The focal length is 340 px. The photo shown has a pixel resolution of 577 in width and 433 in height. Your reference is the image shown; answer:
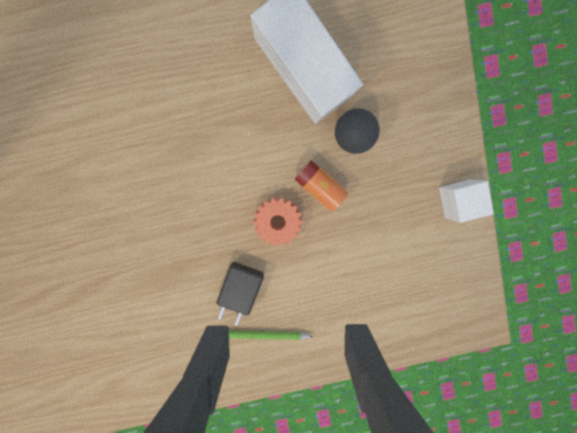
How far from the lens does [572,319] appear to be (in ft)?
4.007

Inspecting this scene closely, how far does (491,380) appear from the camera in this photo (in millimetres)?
1249

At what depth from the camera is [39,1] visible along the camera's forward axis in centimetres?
32.3

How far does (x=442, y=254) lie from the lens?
1.212 feet

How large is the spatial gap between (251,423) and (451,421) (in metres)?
0.741

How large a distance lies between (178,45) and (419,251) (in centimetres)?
32.4

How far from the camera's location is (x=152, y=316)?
37.2cm

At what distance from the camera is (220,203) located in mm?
355

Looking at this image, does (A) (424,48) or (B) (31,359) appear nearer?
(A) (424,48)

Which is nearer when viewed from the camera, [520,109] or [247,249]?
[247,249]

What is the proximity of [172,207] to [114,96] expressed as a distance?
12.2 centimetres

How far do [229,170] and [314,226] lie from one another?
106 mm

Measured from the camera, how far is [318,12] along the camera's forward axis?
331 millimetres

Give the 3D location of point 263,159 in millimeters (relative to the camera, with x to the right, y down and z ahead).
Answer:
(-25, -59, 350)

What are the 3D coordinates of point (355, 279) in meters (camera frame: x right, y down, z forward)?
(0.073, 0.068, 0.371)

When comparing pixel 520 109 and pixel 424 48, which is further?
pixel 520 109

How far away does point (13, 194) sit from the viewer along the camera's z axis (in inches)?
13.73
